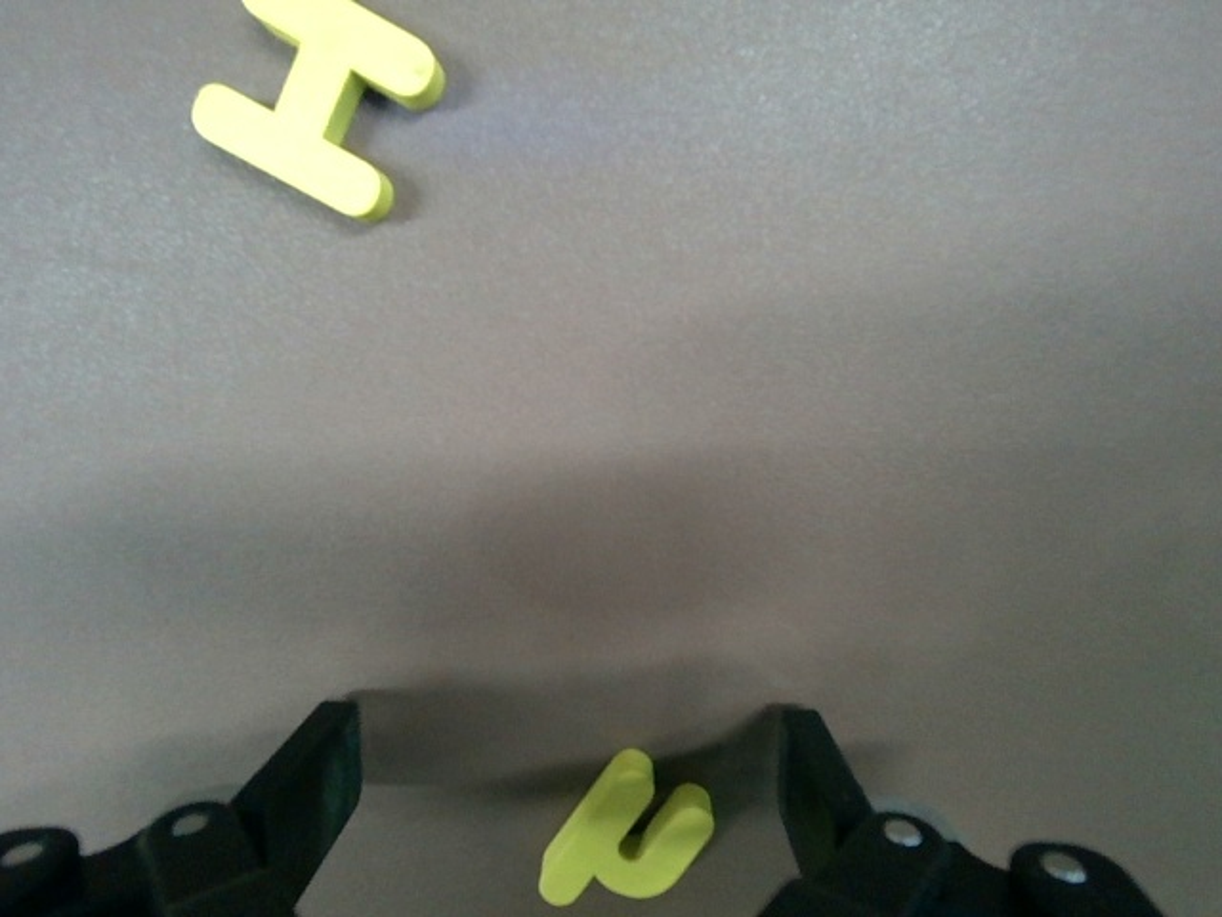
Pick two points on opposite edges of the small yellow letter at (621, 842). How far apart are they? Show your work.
True size ≈ 2.3 cm
Opposite edges: (576, 809), (674, 881)
Size in pixels = √((674 − 576)² + (881 − 809)²) = 122 px
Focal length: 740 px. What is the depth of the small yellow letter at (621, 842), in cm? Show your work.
Depth = focal length × true size / size in pixels = 740 × 2.3 / 122 = 14.0 cm
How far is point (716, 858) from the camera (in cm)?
14.9
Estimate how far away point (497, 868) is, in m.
0.150
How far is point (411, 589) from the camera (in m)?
0.137
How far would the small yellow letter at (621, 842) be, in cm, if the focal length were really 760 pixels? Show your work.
Depth = focal length × true size / size in pixels = 760 × 2.3 / 122 = 14.3 cm
